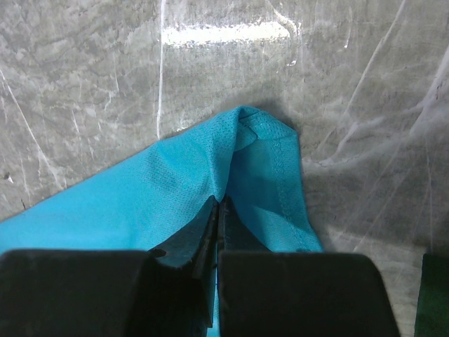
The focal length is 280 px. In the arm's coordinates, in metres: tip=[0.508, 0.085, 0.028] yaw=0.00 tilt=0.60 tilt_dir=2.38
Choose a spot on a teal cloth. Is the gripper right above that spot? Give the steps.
Teal cloth: pixel (240, 154)
Where the gripper would land: (229, 191)
Gap right in the picture ~ 0.008 m
Gap up in the picture ~ 0.027 m
Picture right, in the arm's axes = (cos(yaw), sin(yaw)) = (cos(0.00), sin(0.00)) = (1.000, 0.000)
Picture up, in the arm's axes = (-sin(yaw), cos(yaw)) = (0.000, 1.000)
Move = gap right * picture right + gap up * picture up = 0.008 * (1.000, 0.000) + 0.027 * (0.000, 1.000) = (0.008, 0.027) m
New position = tip + move = (0.508, 0.085) + (0.008, 0.027) = (0.516, 0.112) m
Distance to move = sqrt(0.008**2 + 0.027**2) = 0.028 m
Lined up (within 0.02 m)? 0.028 >= 0.02, so no
